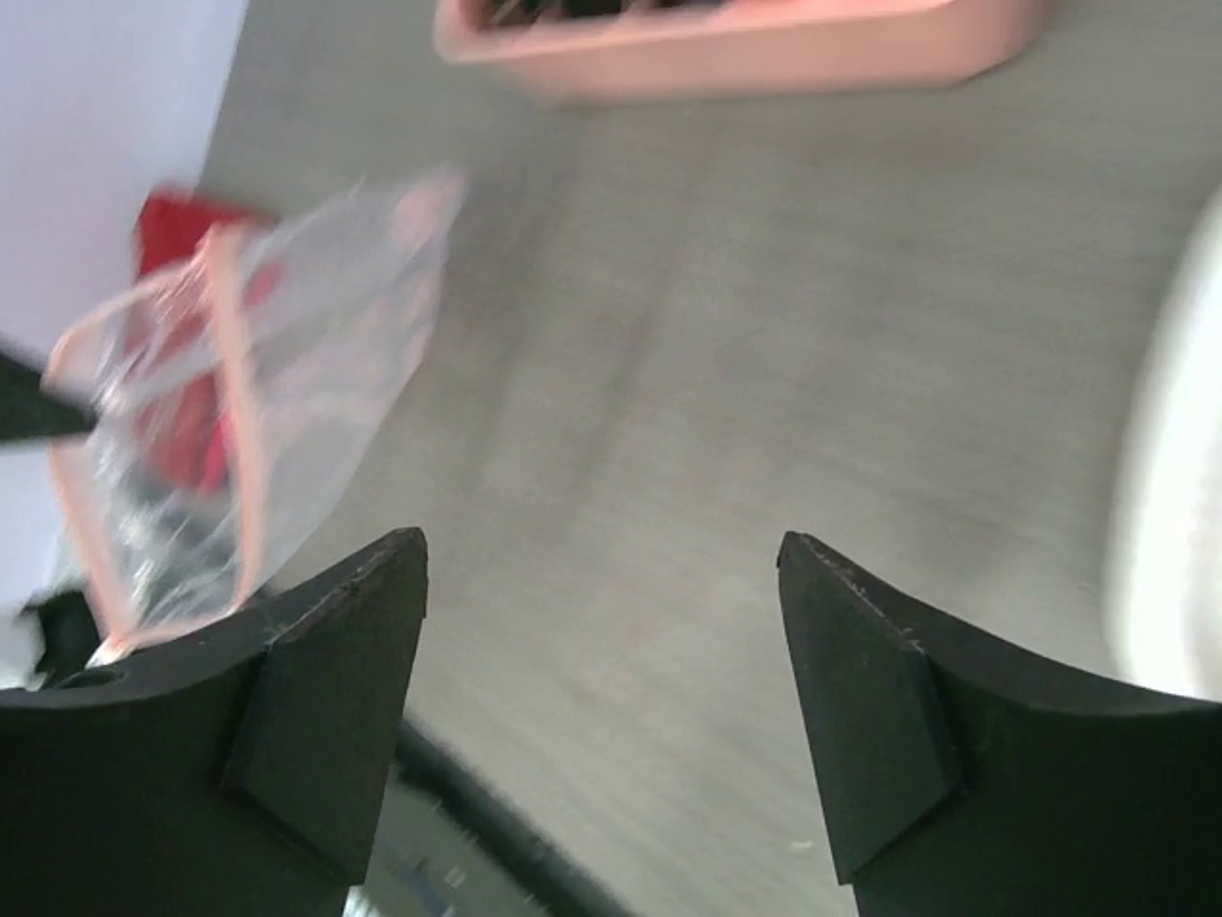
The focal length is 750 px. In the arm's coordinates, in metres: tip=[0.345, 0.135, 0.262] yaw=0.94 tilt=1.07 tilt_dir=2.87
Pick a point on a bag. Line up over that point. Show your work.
Bag: pixel (243, 373)
Spot straight below the gripper: (888, 537)
Error right in the image ≈ -0.166 m
Error up in the image ≈ 0.057 m
Image right, in the arm's axes = (cos(yaw), sin(yaw)) = (cos(0.94), sin(0.94)) = (0.590, 0.808)
Image up, in the arm's axes = (-sin(yaw), cos(yaw)) = (-0.808, 0.590)
Move = error right × image right + error up × image up = -0.166 × (0.590, 0.808) + 0.057 × (-0.808, 0.590) = (-0.144, -0.100) m
New position = tip + move = (0.345, 0.135) + (-0.144, -0.100) = (0.201, 0.035) m
Length of the move = √((-0.144)² + (-0.100)²) = 0.175 m
Lined up before the move (within 0.02 m)? 0.175 ≥ 0.02, so no
